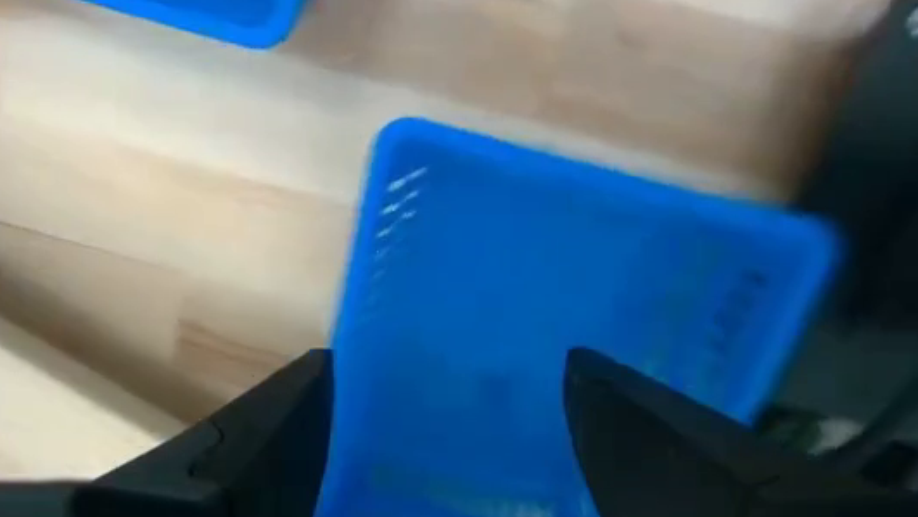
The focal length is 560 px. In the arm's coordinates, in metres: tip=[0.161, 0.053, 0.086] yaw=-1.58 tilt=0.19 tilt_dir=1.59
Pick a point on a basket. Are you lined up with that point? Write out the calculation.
Basket: at (533, 255)
Spot straight below the gripper: (477, 231)
Offset right in the picture ≈ 0.020 m
Offset up in the picture ≈ -0.008 m
Picture right, in the arm's axes = (cos(yaw), sin(yaw)) = (cos(-1.58), sin(-1.58)) = (-0.009, -1.000)
Picture up, in the arm's axes = (-sin(yaw), cos(yaw)) = (1.000, -0.009)
Move = offset right × picture right + offset up × picture up = 0.020 × (-0.009, -1.000) + (-0.008) × (1.000, -0.009) = (-0.008, -0.020) m
Goal = tip + move = (0.161, 0.053) + (-0.008, -0.020) = (0.153, 0.033) m
Length of the move = √((-0.008)² + (-0.020)²) = 0.022 m
Lined up (within 0.02 m)? 0.022 ≥ 0.02, so no
